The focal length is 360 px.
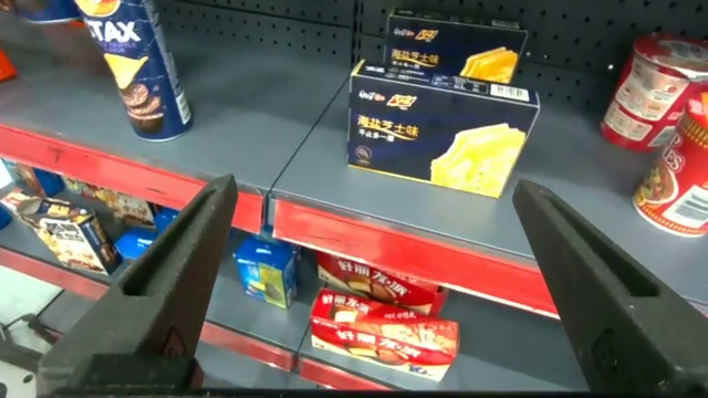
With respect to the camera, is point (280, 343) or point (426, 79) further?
point (280, 343)

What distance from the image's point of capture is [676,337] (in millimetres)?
66

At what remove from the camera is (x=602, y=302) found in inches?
3.10

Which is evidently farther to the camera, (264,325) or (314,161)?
(264,325)

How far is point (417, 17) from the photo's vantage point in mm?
444

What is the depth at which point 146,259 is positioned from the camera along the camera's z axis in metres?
0.08

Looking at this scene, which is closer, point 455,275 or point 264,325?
point 455,275

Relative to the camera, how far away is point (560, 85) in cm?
51.3

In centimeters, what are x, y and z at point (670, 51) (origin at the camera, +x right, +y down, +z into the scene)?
(36.0, -17.0, 40.9)

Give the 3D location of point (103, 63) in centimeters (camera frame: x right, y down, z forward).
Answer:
(-38.1, -20.9, 54.2)

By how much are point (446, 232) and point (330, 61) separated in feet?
1.17

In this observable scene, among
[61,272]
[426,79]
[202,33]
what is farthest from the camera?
[61,272]

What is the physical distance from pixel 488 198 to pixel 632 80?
0.23 meters

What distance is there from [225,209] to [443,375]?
2.073 ft

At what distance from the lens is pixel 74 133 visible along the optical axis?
1.372 feet

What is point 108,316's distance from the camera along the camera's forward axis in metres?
0.07

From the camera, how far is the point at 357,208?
356 mm

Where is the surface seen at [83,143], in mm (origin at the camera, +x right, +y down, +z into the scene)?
(-308, -66, 406)

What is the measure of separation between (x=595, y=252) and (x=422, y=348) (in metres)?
0.55

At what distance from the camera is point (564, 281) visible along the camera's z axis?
0.09 meters

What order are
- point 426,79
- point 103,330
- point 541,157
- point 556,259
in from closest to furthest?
1. point 103,330
2. point 556,259
3. point 426,79
4. point 541,157

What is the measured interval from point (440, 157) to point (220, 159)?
236 mm

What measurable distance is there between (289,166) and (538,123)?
13.23 inches
